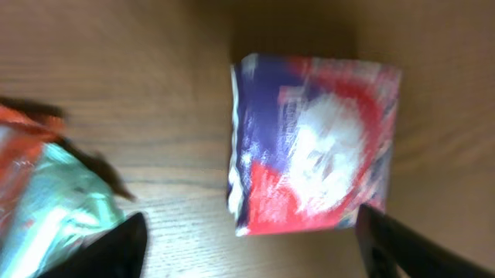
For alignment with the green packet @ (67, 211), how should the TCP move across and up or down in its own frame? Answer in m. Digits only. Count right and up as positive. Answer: -0.118, -0.042
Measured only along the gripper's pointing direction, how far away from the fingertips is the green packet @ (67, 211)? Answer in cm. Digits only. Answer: 5.7
